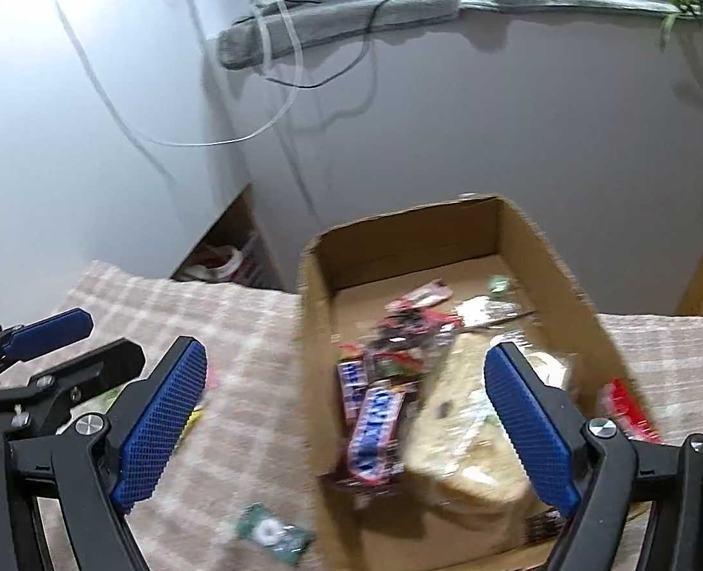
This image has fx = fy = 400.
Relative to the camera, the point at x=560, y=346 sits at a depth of 9.8 in.
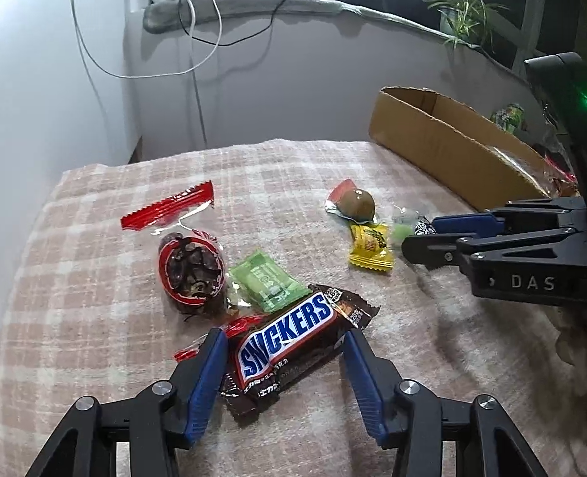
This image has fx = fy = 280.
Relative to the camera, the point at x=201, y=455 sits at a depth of 3.2 in.
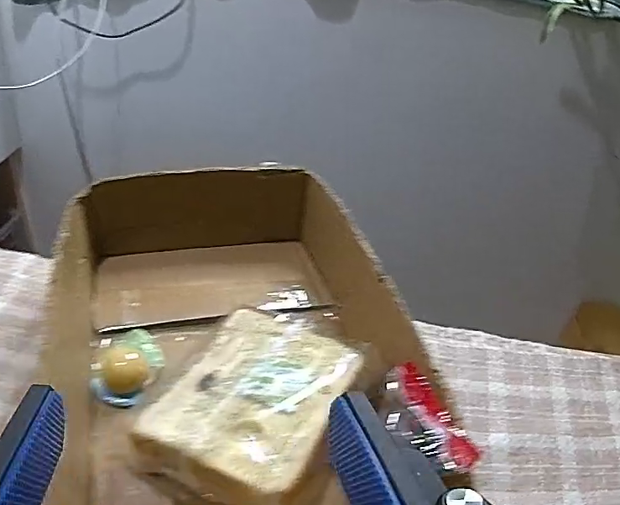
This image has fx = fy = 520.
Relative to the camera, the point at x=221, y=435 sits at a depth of 8.4 in.
